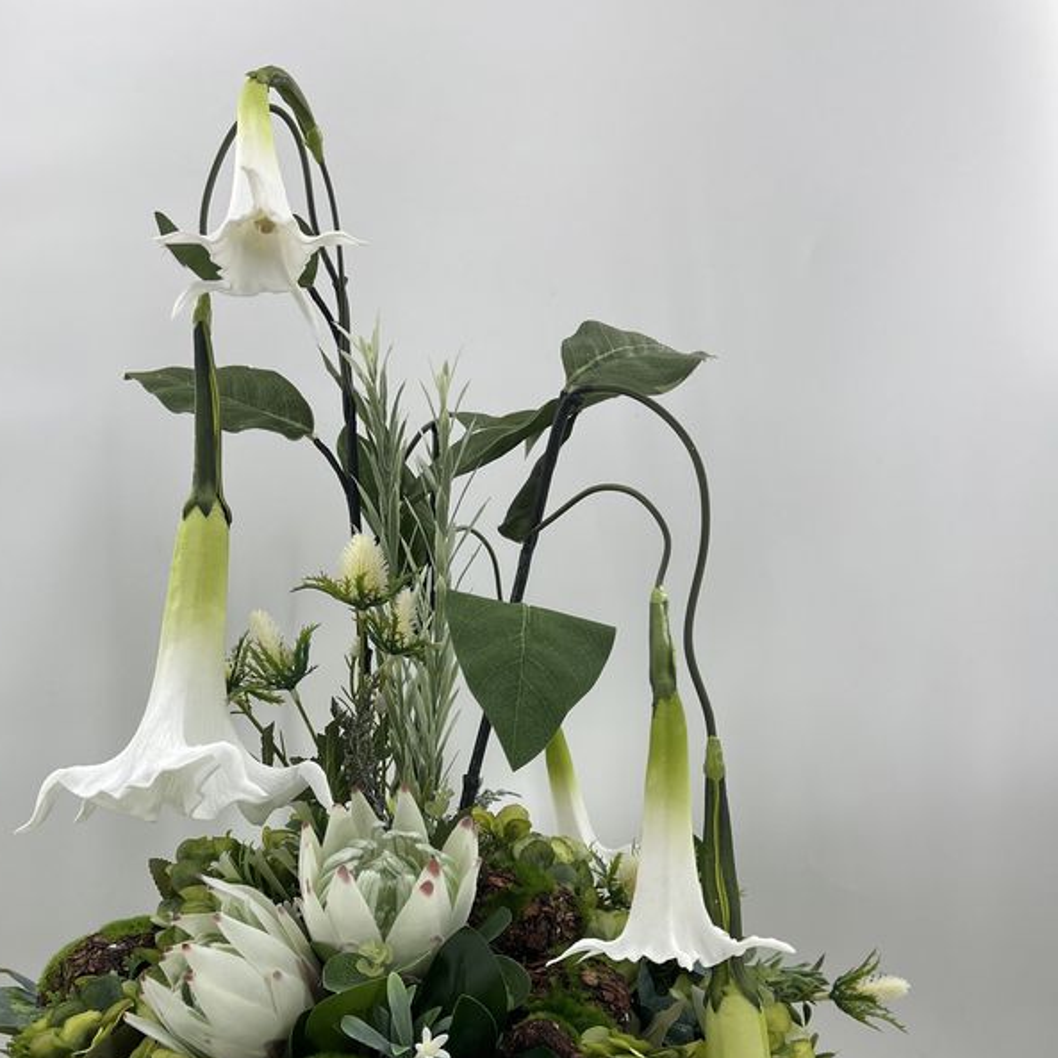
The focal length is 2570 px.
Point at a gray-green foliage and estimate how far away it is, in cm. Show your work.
Position in the image: (416, 562)
Edge pixels: (377, 334), (430, 809)
Size in the image = sqrt((430 - 377)^2 + (809 - 334)^2) = 478 px
Physical size: about 29.0 cm
Depth = focal length * physical size / size in the image = 2570 * 29.0 / 478 = 155.9 cm
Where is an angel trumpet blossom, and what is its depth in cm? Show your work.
Position in the image: (191, 682)
Edge pixels: (181, 810), (206, 300)
Size in the image = sqrt((206 - 181)^2 + (810 - 300)^2) = 511 px
Physical size: about 27.7 cm
Depth = focal length * physical size / size in the image = 2570 * 27.7 / 511 = 139.3 cm
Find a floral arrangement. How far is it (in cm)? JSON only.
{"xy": [396, 935], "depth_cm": 132.9}
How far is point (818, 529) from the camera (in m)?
2.038
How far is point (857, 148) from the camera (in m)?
2.053
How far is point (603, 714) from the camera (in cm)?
202.5
